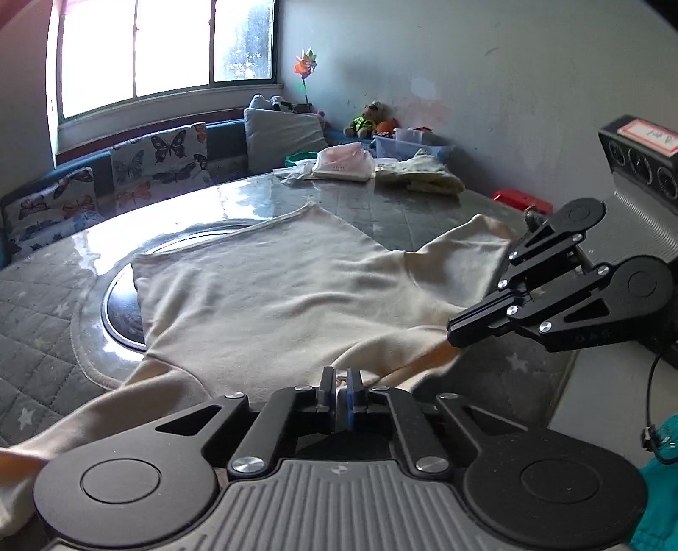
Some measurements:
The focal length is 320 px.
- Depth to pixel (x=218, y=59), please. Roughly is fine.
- 221 centimetres.
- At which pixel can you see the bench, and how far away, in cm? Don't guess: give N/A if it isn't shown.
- (x=229, y=146), 189 centimetres
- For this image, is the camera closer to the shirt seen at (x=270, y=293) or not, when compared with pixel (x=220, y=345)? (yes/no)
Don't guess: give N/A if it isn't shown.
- No.
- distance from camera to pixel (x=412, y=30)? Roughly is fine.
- 151 centimetres.
